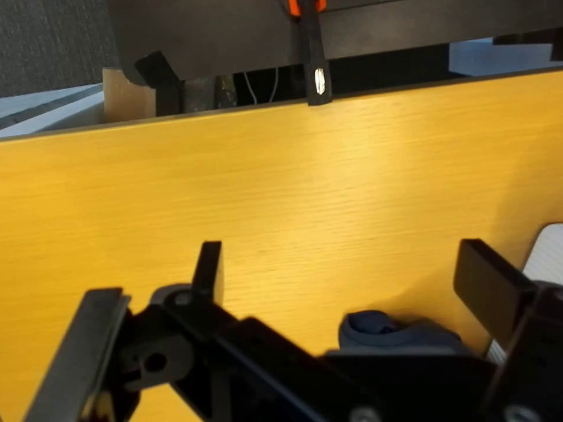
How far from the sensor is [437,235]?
42.9cm

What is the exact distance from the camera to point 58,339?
0.468 meters

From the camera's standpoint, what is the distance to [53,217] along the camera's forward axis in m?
0.410

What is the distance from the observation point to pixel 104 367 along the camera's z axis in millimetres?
88

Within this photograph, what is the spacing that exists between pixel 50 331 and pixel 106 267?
10.8 centimetres

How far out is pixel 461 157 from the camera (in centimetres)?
40.1

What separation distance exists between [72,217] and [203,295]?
0.347 m

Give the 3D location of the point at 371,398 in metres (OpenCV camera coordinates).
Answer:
(0.015, 0.032, 0.073)

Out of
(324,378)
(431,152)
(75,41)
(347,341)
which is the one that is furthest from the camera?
(75,41)

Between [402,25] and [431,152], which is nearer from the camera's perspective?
[402,25]

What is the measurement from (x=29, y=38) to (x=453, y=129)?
41.81 inches

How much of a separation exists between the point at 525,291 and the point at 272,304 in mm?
351

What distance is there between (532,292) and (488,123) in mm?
310

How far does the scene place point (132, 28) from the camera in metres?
0.354

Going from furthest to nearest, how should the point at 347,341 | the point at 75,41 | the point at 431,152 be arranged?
the point at 75,41 → the point at 347,341 → the point at 431,152

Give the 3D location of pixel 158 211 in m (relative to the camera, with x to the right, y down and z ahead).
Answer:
(-0.119, 0.001, 0.412)

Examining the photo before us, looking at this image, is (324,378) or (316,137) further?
(316,137)

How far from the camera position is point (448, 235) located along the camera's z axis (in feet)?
1.409

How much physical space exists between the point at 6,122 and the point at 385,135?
1.737ft

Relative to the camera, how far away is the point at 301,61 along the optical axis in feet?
1.191

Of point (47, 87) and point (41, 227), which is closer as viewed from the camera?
point (41, 227)

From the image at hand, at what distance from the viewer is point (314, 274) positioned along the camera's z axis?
1.453 ft

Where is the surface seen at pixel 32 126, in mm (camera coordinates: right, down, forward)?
(-321, -109, 544)
